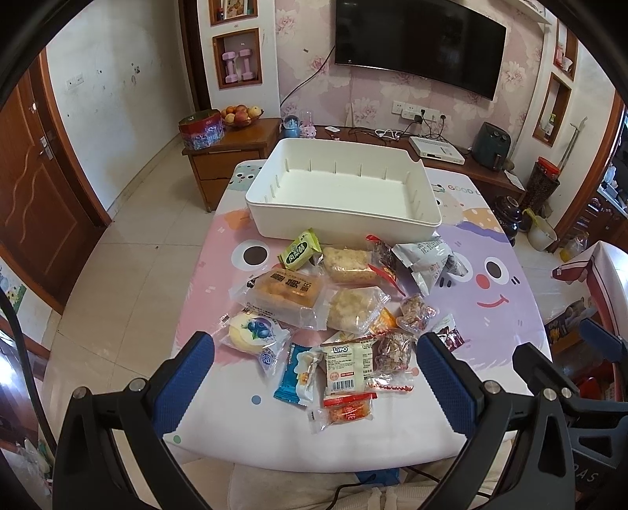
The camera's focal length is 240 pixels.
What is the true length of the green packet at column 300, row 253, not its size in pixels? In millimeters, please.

Roughly 70 mm at its longest.

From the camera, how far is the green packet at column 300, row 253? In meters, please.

0.367 m.

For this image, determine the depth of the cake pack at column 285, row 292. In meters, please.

Roughly 0.294 m.

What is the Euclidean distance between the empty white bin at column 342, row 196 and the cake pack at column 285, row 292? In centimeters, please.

The distance is about 28.8 cm.

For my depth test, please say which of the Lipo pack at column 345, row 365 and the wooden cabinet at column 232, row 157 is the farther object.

That's the wooden cabinet.

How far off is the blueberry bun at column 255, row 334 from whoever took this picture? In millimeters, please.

Looks like 287 mm.

